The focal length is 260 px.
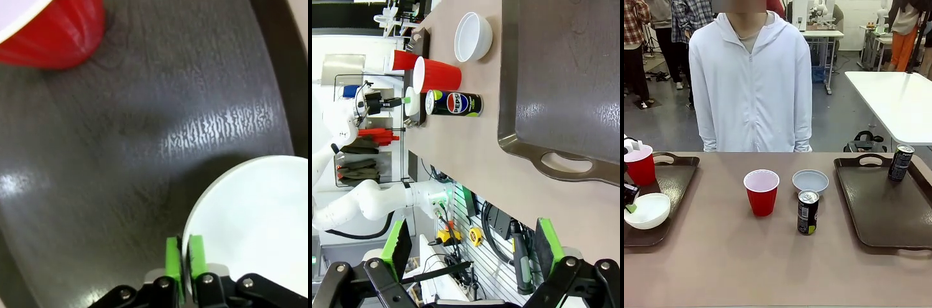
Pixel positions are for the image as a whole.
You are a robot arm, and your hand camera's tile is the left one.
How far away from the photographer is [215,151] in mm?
186

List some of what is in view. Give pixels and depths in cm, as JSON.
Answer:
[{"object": "white bowl", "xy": [276, 226], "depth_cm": 15.3}]

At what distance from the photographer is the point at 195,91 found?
179 millimetres

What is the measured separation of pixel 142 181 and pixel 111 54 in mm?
92

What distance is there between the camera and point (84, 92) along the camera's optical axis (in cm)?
17.2

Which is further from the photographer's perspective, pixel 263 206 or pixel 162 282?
pixel 263 206

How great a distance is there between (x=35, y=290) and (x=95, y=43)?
19.6 cm

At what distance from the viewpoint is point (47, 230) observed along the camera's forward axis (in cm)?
17.7

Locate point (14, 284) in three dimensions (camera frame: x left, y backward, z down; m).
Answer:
(0.120, -0.180, 0.110)

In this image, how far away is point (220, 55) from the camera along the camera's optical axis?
7.03 inches

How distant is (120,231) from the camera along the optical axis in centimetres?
18.4

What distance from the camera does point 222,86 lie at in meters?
0.18

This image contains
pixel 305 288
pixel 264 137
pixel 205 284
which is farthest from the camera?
pixel 264 137

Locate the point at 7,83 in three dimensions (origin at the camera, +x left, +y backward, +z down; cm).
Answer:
(10.8, -16.5, -5.1)

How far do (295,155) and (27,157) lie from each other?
0.21 meters

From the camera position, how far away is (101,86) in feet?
0.57

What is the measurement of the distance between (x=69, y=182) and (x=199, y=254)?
0.10 m

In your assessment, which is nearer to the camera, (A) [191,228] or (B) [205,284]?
(B) [205,284]
